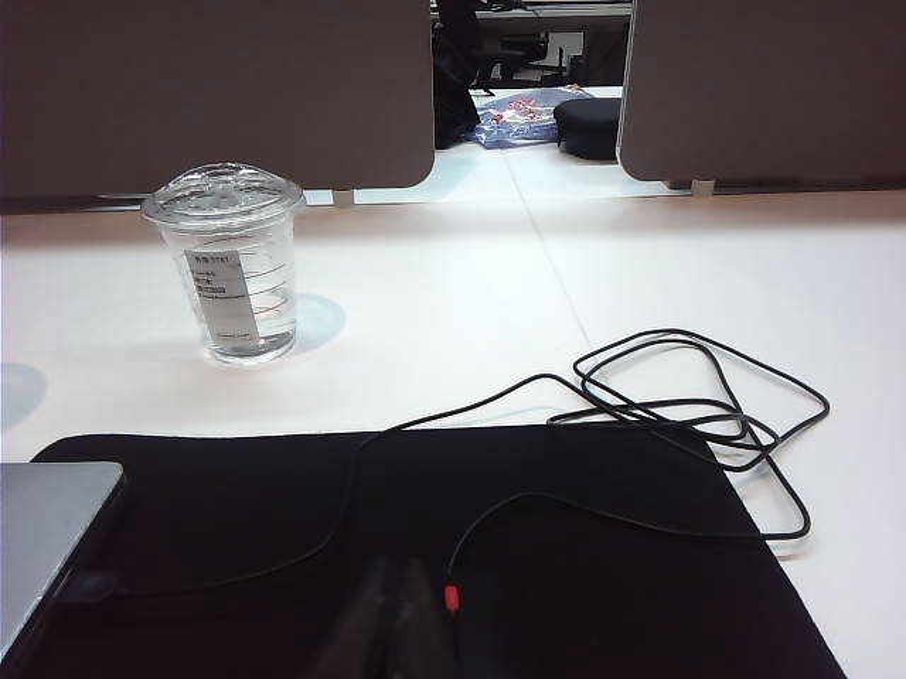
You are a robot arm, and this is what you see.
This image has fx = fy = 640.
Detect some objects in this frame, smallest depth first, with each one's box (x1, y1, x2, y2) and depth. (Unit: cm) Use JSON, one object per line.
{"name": "black desk mat", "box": [25, 426, 842, 679], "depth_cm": 26.4}
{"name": "silver laptop", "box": [0, 461, 123, 676], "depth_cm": 27.9}
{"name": "black cable", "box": [115, 328, 830, 598], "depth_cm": 36.5}
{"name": "clear plastic cup", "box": [142, 163, 304, 364], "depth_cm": 37.3}
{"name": "silver laptop", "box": [0, 0, 433, 202], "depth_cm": 63.0}
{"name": "silver laptop", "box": [619, 0, 906, 188], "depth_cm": 67.0}
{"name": "clear plastic bag", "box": [471, 86, 593, 149], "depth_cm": 98.8}

